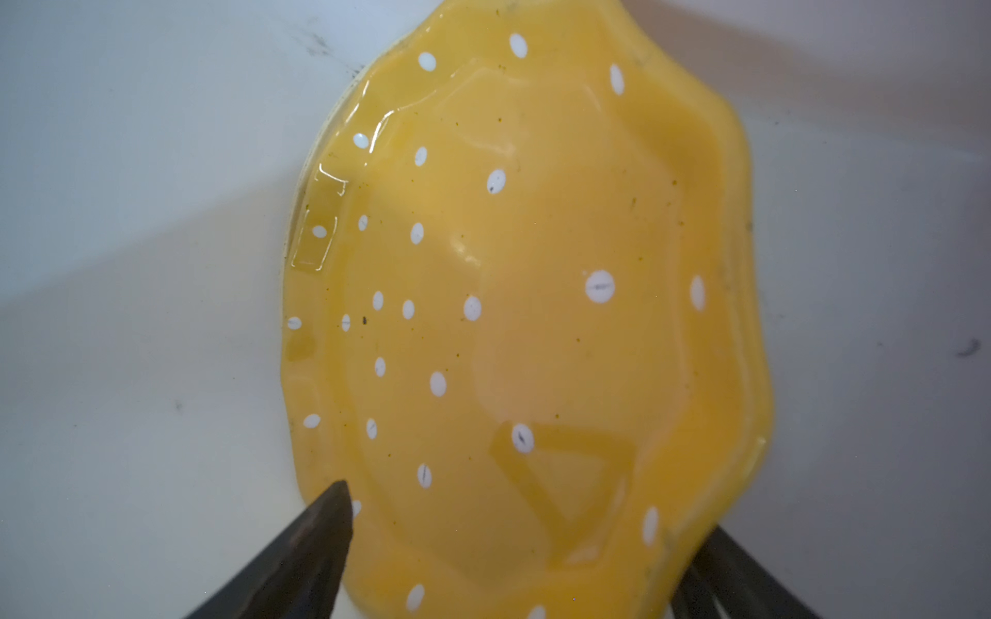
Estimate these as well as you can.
Does the yellow scalloped plate at pixel [528, 388] sit on the left-hand side of the gripper in this picture? Return a boolean.
False

Advance the TCP 1.6 centimeters along its approach direction: would it remain short of the yellow scalloped plate at pixel [528, 388]? Return a boolean.
True

